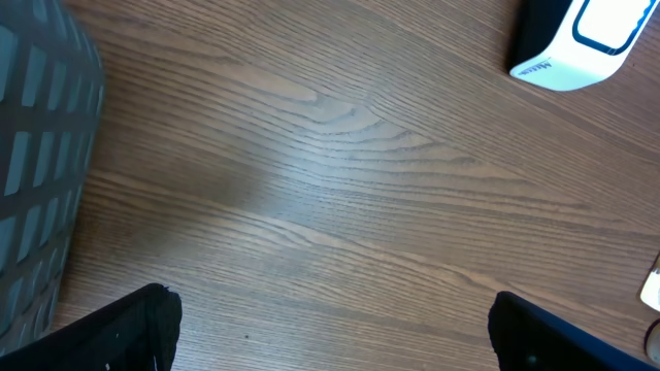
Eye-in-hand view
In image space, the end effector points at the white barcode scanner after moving up.
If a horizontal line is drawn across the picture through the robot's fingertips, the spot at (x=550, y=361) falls below it.
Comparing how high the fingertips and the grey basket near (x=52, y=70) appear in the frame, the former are lower.
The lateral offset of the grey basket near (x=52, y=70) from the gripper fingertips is 12.5cm to the left.
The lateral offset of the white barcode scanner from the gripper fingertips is 22.0cm to the right.
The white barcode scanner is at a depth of 29.8cm.
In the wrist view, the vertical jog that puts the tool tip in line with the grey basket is 5.3cm up.
